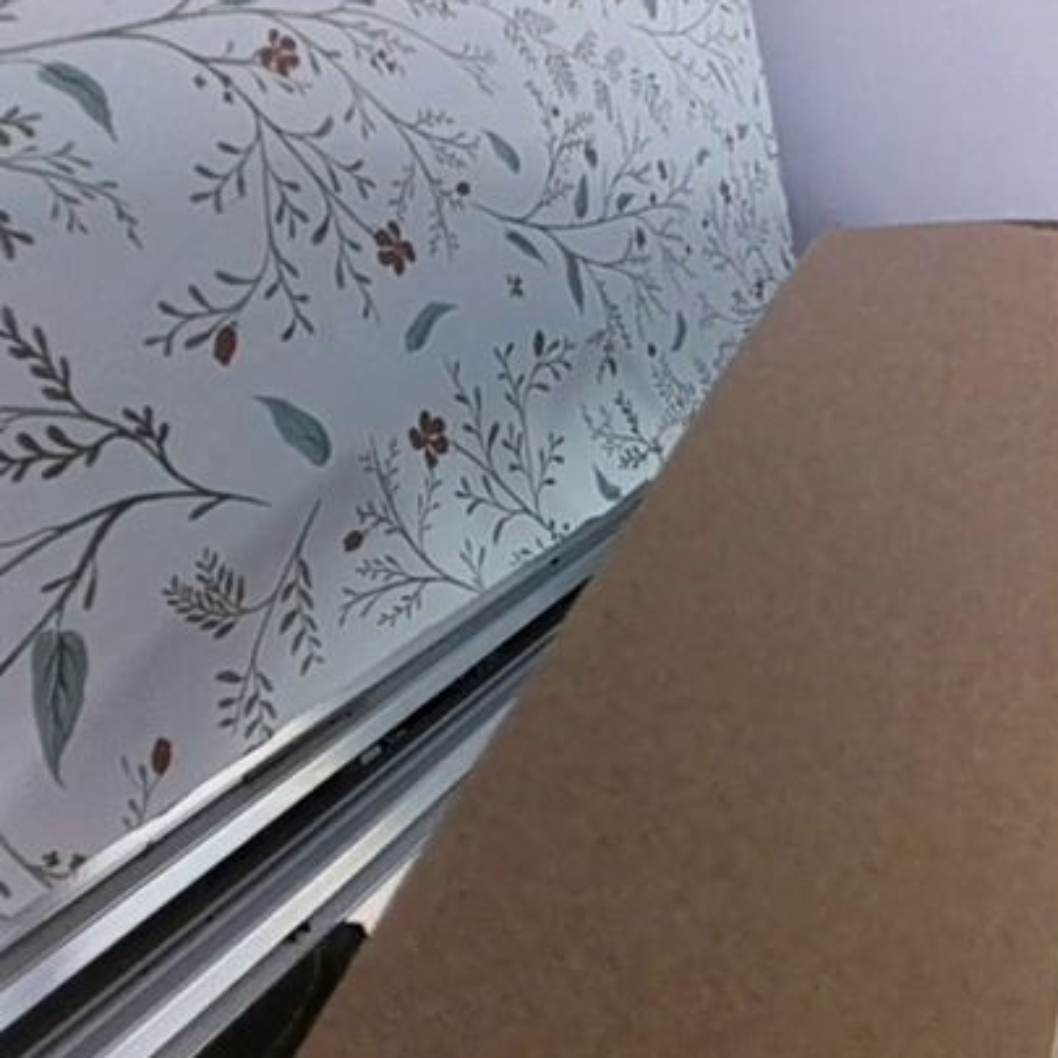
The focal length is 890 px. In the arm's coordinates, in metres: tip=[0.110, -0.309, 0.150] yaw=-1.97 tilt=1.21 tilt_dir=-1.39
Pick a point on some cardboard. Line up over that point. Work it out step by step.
Cardboard: at (740, 902)
Where the gripper would land: (35, 790)
Error right in the image ≈ -0.022 m, after correcting for the viewing angle (in raw pixels, the point is right of the landing spot)
Error up in the image ≈ 0.018 m, after correcting for the viewing angle (in raw pixels, the point is below the landing spot)
Image right, in the arm's axes = (cos(yaw), sin(yaw)) = (cos(-1.97), sin(-1.97)) = (-0.389, -0.921)
Image up, in the arm's axes = (-sin(yaw), cos(yaw)) = (0.921, -0.389)
Move = error right × image right + error up × image up = -0.022 × (-0.389, -0.921) + 0.018 × (0.921, -0.389) = (0.025, 0.013) m
Goal = tip + move = (0.110, -0.309) + (0.025, 0.013) = (0.135, -0.296) m
Distance to move = √(0.025² + 0.013²) = 0.028 m
Already lined up (within 0.02 m)? 0.028 ≥ 0.02, so no
